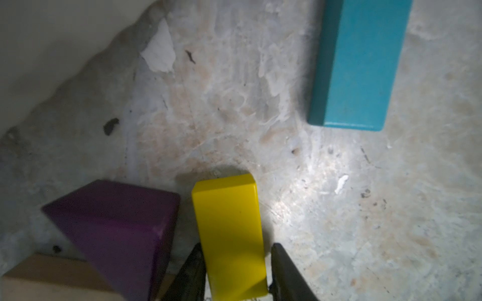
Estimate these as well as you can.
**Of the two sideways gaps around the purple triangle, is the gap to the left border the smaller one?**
yes

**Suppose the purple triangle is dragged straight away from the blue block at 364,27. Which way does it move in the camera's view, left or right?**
left

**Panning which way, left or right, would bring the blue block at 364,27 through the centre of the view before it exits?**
right

